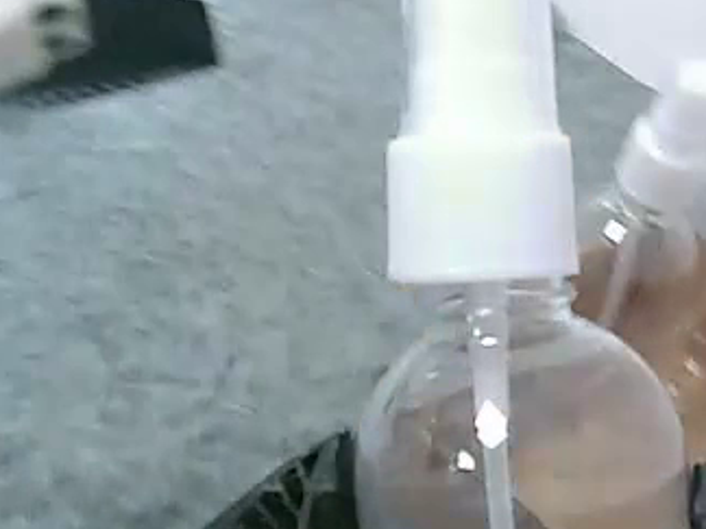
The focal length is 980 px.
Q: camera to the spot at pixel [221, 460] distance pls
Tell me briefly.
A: The camera is 312 millimetres from the spot at pixel [221, 460].
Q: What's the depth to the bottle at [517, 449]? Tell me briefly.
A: The depth is 112 millimetres.
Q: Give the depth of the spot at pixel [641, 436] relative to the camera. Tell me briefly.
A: Close to 116 millimetres.
